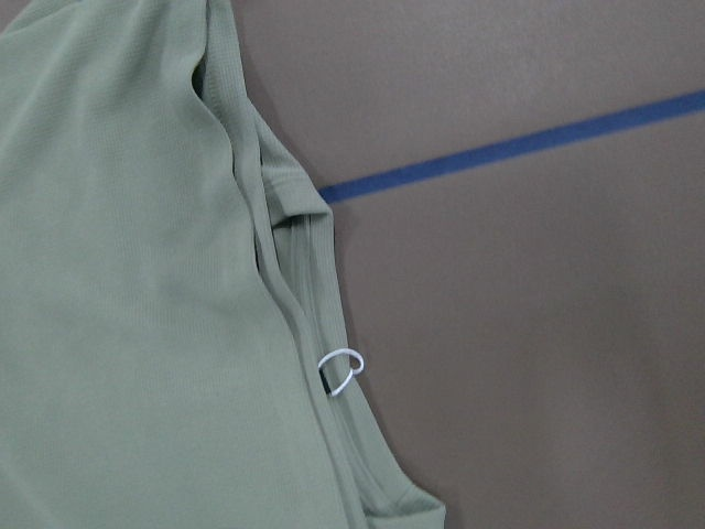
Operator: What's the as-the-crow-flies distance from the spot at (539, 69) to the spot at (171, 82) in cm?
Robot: 21.0
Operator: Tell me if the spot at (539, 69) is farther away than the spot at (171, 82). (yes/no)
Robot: no
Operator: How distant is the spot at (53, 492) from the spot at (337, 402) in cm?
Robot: 19.0
